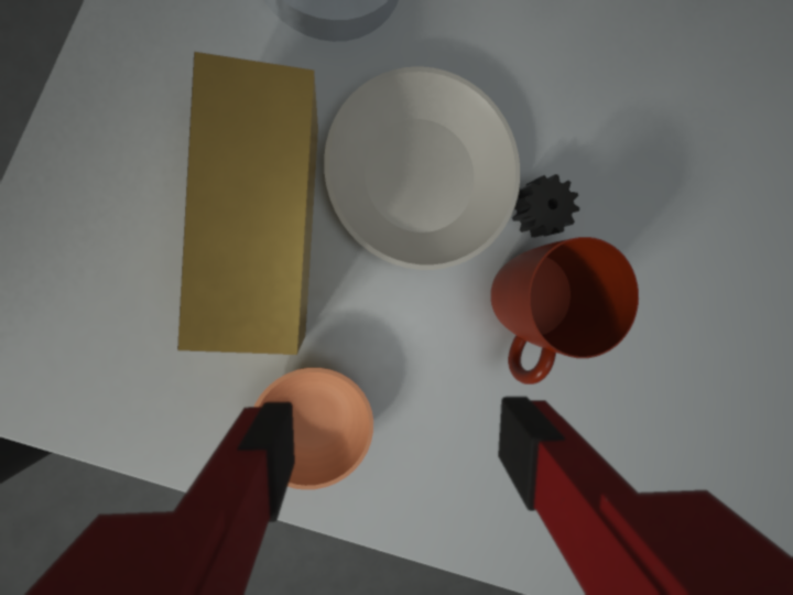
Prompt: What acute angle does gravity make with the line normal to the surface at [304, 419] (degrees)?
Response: 0°.

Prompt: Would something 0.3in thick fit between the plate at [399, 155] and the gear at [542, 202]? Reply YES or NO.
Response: NO.

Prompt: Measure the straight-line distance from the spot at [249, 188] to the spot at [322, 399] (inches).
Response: 6.3in.

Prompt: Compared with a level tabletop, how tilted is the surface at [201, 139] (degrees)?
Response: 0°.

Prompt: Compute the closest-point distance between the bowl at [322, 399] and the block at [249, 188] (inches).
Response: 0.7in.

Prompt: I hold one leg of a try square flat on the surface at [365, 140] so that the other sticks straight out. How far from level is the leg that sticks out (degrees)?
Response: 59°.

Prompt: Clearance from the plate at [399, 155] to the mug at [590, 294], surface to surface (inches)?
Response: 0.8in.

